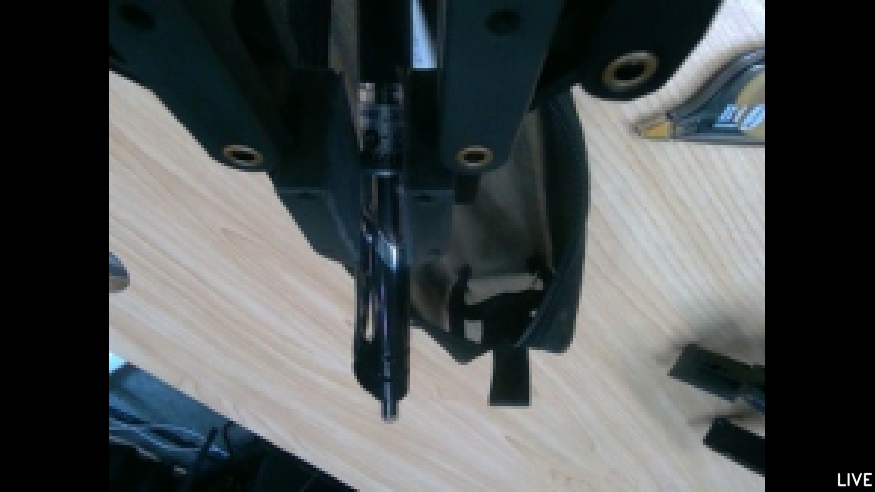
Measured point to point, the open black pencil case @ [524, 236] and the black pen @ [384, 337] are 133 mm apart.
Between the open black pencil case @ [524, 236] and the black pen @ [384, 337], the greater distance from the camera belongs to the open black pencil case.
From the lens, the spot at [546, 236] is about 242 mm away.
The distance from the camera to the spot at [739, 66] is 176 mm.
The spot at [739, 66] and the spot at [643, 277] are 121 mm apart.
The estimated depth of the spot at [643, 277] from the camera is 257 mm.
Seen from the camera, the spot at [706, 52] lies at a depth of 181 mm.
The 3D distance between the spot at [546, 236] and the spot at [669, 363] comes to 141 mm.
